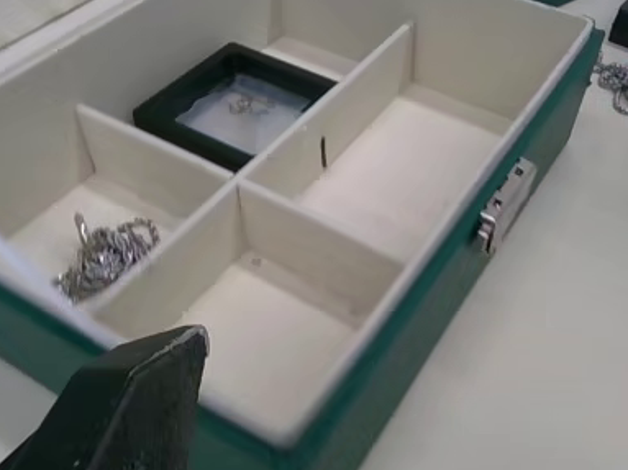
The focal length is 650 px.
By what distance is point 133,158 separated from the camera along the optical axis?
25.3cm

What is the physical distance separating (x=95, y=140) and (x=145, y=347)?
0.191m

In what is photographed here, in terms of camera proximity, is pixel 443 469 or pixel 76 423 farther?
pixel 443 469

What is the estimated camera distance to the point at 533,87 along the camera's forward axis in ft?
0.927

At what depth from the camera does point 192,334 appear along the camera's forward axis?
0.328 ft

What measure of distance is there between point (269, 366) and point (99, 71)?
0.135 m

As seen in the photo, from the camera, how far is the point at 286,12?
33.9 centimetres

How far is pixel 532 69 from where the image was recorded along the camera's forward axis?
0.278 meters

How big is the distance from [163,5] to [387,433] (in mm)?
193

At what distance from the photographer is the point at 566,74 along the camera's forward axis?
236 mm

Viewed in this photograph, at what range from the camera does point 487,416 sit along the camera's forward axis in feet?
0.664

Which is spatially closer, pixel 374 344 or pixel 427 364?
pixel 374 344

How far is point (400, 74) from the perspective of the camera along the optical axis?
30.5 cm

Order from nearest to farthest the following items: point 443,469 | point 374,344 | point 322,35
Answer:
point 374,344
point 443,469
point 322,35

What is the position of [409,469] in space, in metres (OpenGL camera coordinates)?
(0.029, -0.072, -0.191)

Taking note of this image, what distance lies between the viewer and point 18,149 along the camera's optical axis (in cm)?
24.4

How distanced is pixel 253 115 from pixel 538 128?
128mm

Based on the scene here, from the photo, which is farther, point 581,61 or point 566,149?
point 566,149

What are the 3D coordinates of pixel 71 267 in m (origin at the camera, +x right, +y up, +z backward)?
(-0.087, -0.012, -0.240)

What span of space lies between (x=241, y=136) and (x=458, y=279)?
0.122 m

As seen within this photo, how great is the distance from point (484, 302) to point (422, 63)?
130 mm

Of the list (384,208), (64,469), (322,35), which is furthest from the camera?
(322,35)

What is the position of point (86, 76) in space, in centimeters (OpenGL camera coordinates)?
(-8.6, 6.0, -25.6)
